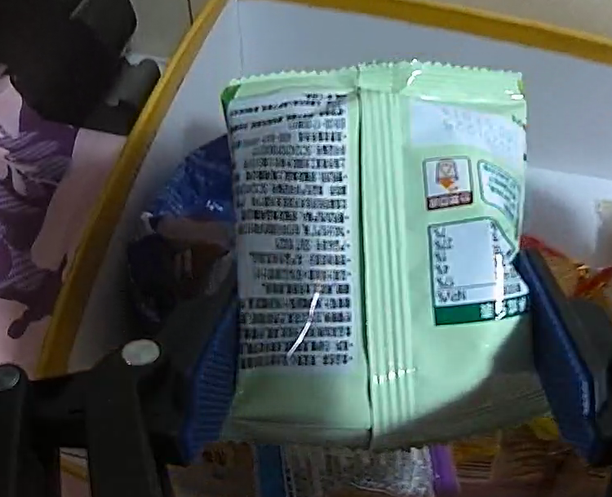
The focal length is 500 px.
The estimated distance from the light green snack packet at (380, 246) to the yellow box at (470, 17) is 16 cm.
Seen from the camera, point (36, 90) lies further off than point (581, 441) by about 23 cm.
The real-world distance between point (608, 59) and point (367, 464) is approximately 22 cm.
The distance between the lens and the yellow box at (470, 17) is 21 cm.
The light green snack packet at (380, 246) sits 11 cm from the camera.
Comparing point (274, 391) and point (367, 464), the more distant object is point (367, 464).
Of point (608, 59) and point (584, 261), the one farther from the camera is point (584, 261).
